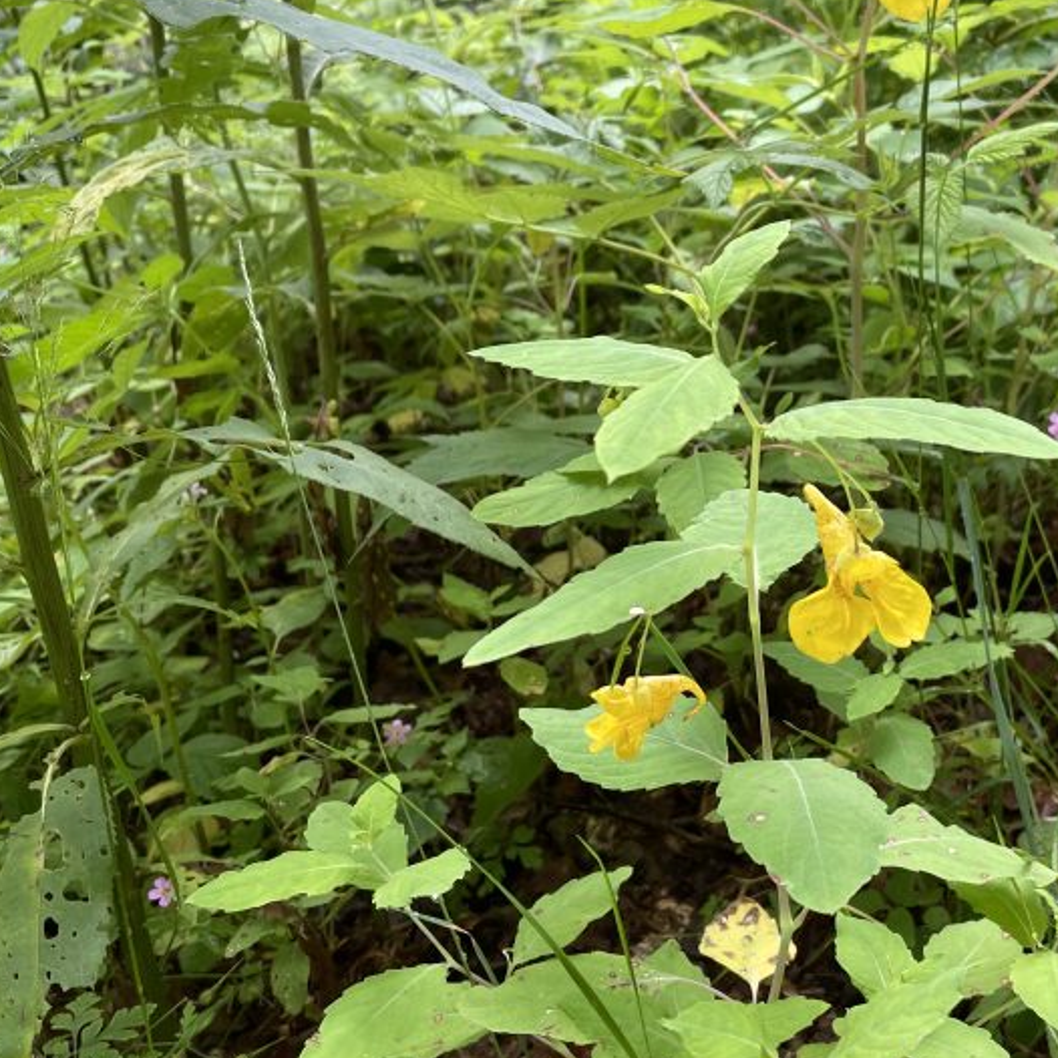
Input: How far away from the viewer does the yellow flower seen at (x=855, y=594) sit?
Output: Approx. 30.0 cm.
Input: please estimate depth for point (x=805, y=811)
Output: Approx. 28.1 cm.
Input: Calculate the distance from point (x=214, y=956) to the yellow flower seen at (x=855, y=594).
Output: Approx. 23.4 cm.
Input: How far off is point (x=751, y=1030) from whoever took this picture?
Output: Approx. 29.6 cm.
